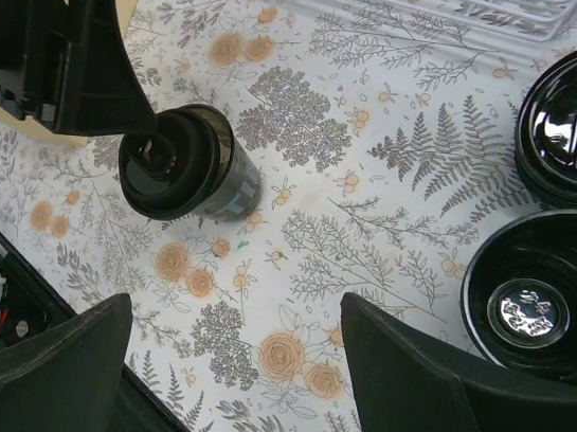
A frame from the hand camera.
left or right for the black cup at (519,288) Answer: right
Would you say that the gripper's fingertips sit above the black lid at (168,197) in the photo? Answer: No
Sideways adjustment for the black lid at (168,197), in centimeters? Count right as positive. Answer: -5.1
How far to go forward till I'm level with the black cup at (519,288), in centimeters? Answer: 7.9
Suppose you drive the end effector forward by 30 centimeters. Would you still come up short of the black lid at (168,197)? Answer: No
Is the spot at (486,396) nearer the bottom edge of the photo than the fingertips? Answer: Yes
